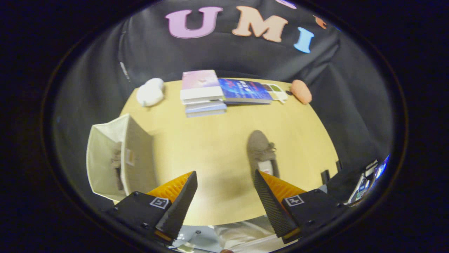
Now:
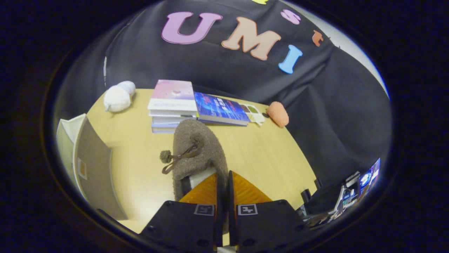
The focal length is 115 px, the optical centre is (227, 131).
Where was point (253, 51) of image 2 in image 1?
[266, 35]
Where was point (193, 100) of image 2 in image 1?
[218, 86]
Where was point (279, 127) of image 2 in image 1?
[302, 104]
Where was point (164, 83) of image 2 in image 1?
[189, 74]
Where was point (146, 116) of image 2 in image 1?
[180, 104]
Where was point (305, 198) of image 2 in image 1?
[324, 179]
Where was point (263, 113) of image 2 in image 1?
[287, 91]
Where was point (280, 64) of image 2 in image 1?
[295, 45]
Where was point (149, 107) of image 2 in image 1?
[182, 97]
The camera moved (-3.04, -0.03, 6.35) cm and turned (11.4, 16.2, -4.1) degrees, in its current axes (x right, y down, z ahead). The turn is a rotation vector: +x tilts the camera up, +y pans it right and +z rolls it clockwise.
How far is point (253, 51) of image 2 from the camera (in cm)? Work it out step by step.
Match in image 1: (266, 35)
Lens distortion: too large to triangulate
Estimated depth ≈ 56.6 cm
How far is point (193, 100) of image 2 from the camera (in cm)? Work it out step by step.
Match in image 1: (218, 86)
Lens distortion: too large to triangulate
Estimated depth ≈ 39.6 cm
